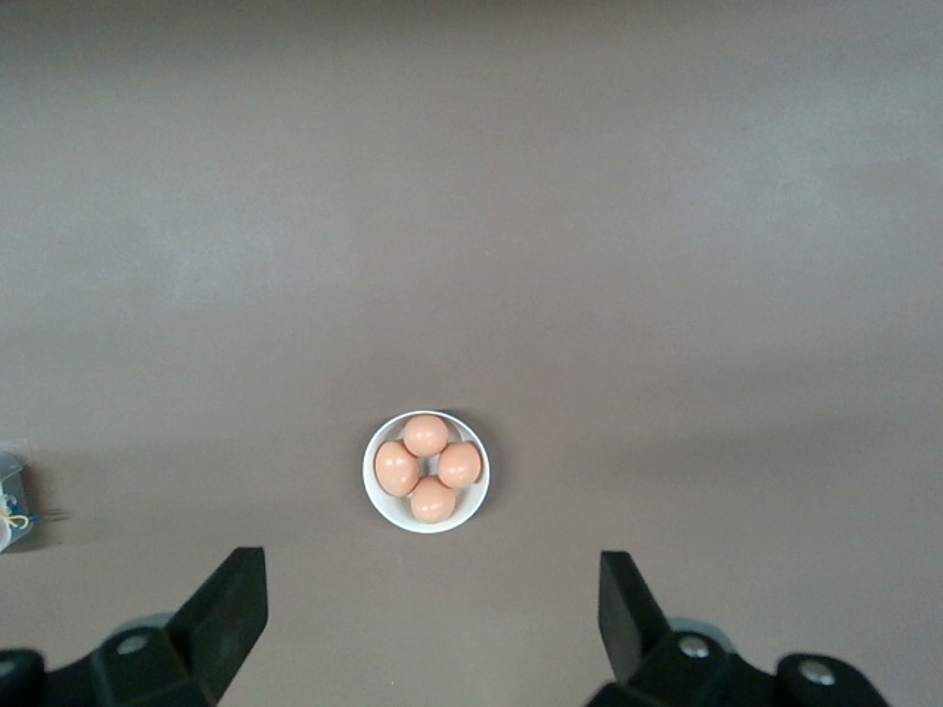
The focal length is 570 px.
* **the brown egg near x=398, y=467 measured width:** 4.7 centimetres
